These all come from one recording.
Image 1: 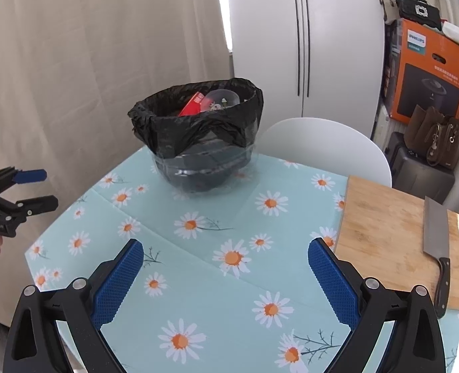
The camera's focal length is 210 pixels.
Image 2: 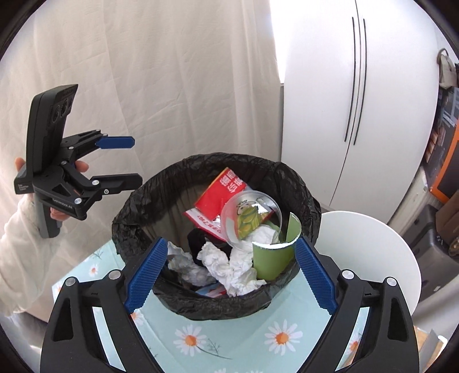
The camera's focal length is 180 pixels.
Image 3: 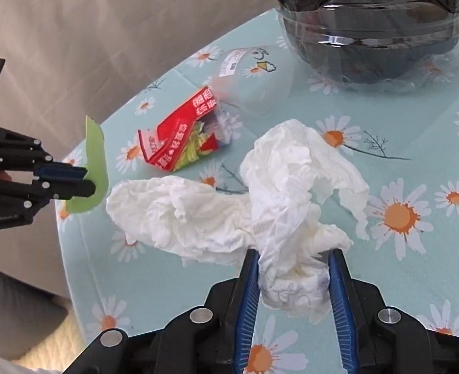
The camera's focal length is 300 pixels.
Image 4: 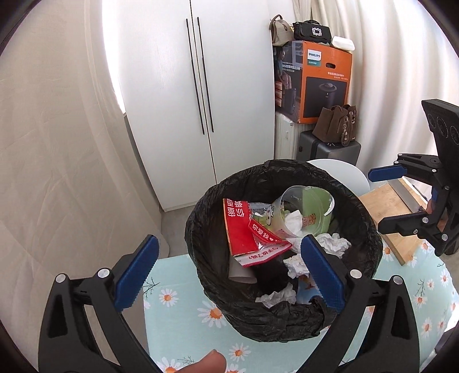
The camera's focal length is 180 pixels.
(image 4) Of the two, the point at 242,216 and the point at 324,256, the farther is the point at 242,216.
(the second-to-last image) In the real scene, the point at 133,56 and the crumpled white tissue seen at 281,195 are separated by 66.7 centimetres, point to point.
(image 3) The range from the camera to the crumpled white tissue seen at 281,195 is 11.2 centimetres.
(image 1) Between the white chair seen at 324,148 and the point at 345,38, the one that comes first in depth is the white chair seen at 324,148.
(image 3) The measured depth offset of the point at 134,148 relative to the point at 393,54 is 17.2 centimetres.
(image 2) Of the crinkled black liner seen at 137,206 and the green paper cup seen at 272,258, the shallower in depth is the green paper cup.
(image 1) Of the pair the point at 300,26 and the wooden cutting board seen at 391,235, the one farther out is the point at 300,26.
